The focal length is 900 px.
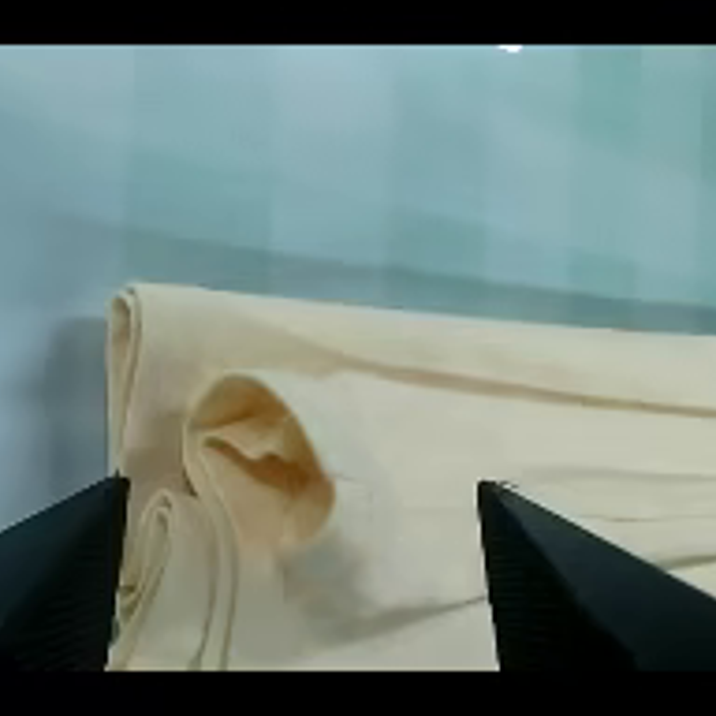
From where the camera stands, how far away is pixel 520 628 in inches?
3.97

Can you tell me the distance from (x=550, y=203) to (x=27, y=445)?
0.595ft

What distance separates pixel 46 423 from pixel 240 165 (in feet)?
0.256

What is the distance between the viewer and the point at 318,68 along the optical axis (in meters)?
0.234

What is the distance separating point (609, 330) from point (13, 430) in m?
0.183

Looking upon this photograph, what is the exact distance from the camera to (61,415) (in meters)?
0.191

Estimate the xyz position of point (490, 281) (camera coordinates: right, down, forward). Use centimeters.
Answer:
(4.0, -2.3, 27.4)

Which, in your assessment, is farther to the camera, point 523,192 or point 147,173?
point 523,192

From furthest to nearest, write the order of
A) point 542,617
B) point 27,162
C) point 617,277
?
point 617,277, point 27,162, point 542,617

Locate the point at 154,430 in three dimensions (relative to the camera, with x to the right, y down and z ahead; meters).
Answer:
(-0.044, 0.016, 0.191)

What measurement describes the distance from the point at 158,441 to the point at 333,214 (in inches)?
3.18

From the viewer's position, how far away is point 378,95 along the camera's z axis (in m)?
0.247

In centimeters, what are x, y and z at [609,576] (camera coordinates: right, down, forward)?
(2.5, 2.2, 8.9)

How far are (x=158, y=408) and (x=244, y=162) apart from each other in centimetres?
6.7

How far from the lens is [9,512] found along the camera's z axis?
0.184 m

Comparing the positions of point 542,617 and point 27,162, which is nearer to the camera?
point 542,617

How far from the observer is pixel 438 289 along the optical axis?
260mm

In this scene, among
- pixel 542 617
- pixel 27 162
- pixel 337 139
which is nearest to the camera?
pixel 542 617

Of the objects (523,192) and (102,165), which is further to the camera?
(523,192)

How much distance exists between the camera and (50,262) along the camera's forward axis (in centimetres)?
19.0

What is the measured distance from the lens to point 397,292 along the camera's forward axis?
0.251 meters

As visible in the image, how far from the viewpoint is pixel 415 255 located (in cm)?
25.5

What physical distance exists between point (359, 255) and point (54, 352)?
3.48 inches
